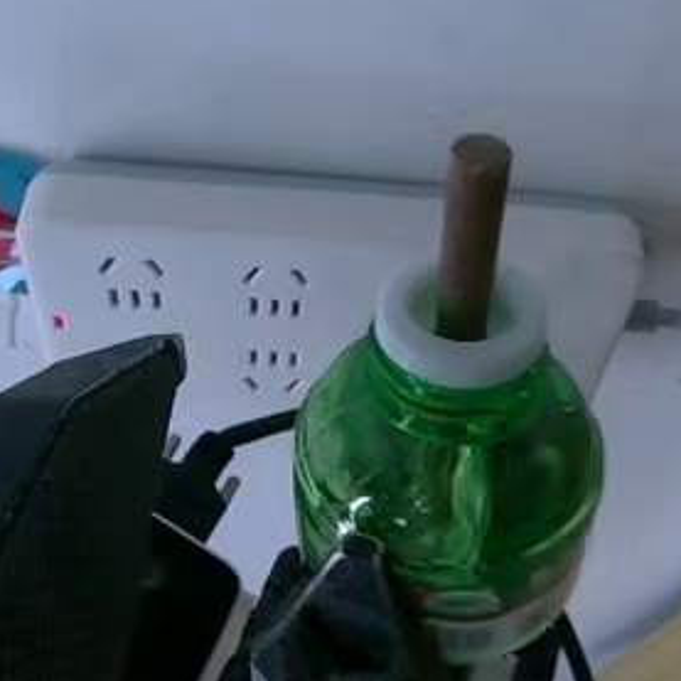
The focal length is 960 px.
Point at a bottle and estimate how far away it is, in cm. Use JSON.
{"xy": [453, 451], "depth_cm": 10.1}
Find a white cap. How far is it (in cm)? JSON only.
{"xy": [409, 298], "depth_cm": 10.3}
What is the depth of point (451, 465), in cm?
10.2
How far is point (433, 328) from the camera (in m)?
0.101
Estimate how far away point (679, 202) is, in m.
0.312
